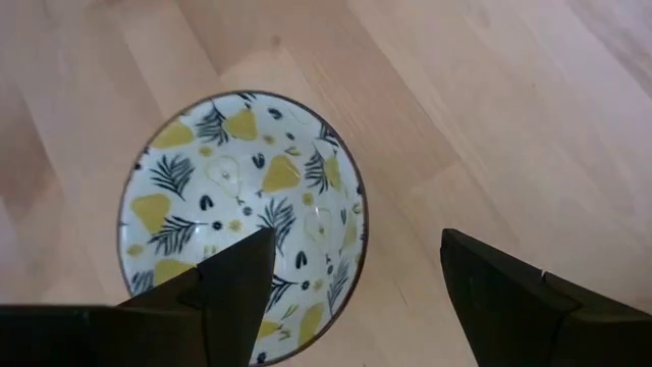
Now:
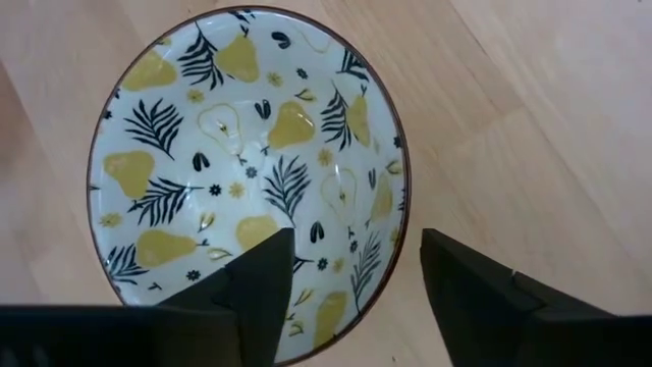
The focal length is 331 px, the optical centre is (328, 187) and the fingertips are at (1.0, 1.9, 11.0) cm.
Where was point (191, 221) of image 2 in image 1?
[197, 251]
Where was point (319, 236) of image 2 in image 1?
[303, 262]
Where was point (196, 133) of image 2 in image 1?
[204, 179]
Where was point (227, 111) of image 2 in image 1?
[230, 162]
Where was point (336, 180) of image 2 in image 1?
[316, 218]
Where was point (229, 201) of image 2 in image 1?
[229, 235]
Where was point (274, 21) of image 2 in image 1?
[270, 102]
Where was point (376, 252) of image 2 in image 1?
[345, 271]
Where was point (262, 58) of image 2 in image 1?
[260, 125]
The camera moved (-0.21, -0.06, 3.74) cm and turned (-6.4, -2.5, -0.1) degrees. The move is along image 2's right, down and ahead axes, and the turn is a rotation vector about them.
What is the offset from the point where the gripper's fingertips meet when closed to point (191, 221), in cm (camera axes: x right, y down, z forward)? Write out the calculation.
Same point in image 1: (197, 251)
Lens distortion: small
Corrected for the turn = (197, 251) rotated by (6.4, 2.5, 0.1) degrees = (215, 212)
Disparity in x = 215 - 191 = 24 px
Pixels from centre = 215 - 328 = -113 px
Depth = (focal length × move right - pixels from centre × move ahead) / disparity = (331 × (-0.21) - (-113) × 3.74) / 24 = (-69.51 - (-422.62)) / 24 = 353.11 / 24 = 14.7 cm
Right of the camera = (x - centre x) × depth / focal length = (191 - 328) × 14.7 / 331 = -6.1 cm
Down from the camera = (y - centre y) × depth / focal length = (221 - 187) × 14.7 / 331 = 1.5 cm
From the fingertips = (right, down, depth) - fingertips = (-6.1, 1.5, 14.7) - (1.0, 1.9, 11.0) = (-7.1, -0.4, 3.7) cm
Between the fingers? no
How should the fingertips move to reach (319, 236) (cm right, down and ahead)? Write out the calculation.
Same point in image 1: (303, 262)
Lens distortion: small, but the shift is too small to rely on once the turn is undone
Depth by eye ≈ 14.5 cm
Right of the camera = (x - centre x) × depth / focal length = (319 - 328) × 14.5 / 331 = -0.4 cm
Down from the camera = (y - centre y) × depth / focal length = (236 - 187) × 14.5 / 331 = 2.1 cm
From the fingertips = (right, down, depth) - fingertips = (-0.4, 2.1, 14.5) - (1.0, 1.9, 11.0) = (-1.4, 0.2, 3.5) cm
Between the fingers? no
